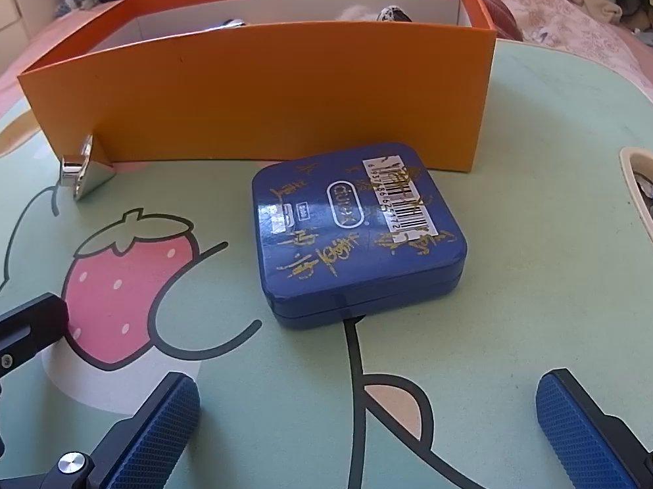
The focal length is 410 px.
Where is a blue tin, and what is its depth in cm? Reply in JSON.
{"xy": [357, 231], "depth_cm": 12.6}
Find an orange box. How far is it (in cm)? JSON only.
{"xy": [276, 86], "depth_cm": 14.7}
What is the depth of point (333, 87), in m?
0.146
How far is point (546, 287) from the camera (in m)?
0.137
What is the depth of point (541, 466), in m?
0.098
